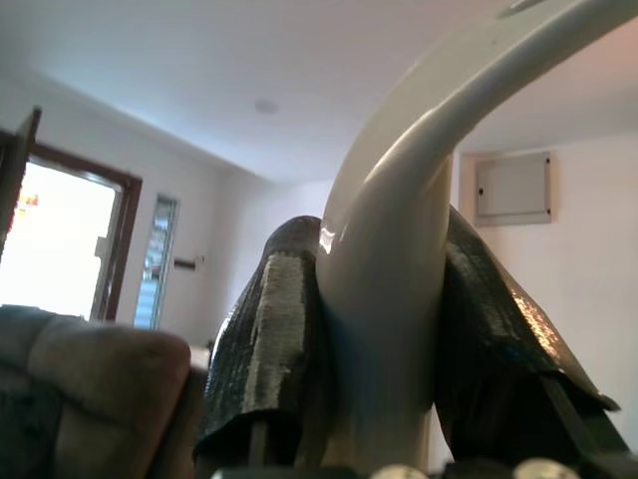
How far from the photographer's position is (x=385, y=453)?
72 mm

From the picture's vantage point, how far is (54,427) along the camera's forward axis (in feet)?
2.92

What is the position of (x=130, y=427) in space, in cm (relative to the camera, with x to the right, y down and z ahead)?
(-40.5, 41.5, 86.7)

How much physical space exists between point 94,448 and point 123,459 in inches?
2.66

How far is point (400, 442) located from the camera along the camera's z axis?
0.07 meters

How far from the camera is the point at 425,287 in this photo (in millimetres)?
62

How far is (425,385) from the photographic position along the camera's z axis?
0.07 meters

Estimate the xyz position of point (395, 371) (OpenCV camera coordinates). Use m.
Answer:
(0.013, 0.023, 0.068)

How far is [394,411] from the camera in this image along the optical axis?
0.07 m

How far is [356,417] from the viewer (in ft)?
0.24

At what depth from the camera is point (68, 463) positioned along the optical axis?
2.780ft

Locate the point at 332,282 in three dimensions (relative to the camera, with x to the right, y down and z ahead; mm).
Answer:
(2, 8, 65)

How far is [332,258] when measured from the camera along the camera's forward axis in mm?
64
